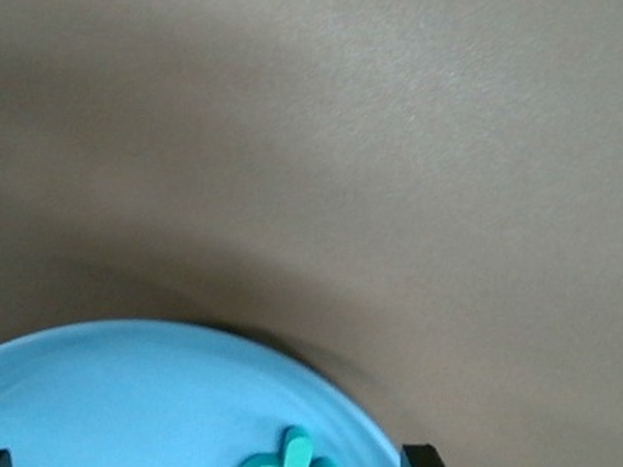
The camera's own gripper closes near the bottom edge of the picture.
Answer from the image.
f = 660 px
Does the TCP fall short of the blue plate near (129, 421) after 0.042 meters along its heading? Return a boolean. True
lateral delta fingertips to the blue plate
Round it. Left 0.03 meters.
